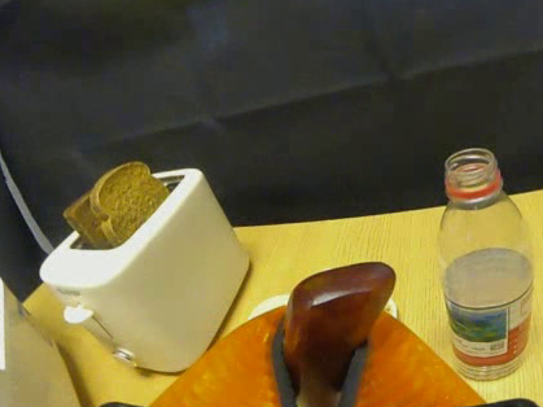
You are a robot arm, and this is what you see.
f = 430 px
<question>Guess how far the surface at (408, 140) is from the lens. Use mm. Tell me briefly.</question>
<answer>In this image, the depth of the surface at (408, 140) is roughly 585 millimeters.</answer>
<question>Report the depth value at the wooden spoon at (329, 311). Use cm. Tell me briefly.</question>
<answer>From where the picture was taken, the wooden spoon at (329, 311) is about 10.2 centimeters away.</answer>
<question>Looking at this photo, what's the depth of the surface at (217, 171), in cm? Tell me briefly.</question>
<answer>From the viewpoint of this photo, the surface at (217, 171) is 71.5 centimeters away.</answer>
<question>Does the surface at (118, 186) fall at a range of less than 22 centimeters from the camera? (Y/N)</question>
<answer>N</answer>
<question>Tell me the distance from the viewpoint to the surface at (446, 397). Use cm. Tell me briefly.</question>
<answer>The z-distance from the camera to the surface at (446, 397) is 8.7 centimeters.</answer>
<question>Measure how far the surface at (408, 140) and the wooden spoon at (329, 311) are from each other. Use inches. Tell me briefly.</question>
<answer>As the crow flies, the surface at (408, 140) to the wooden spoon at (329, 311) is 21.1 inches.</answer>
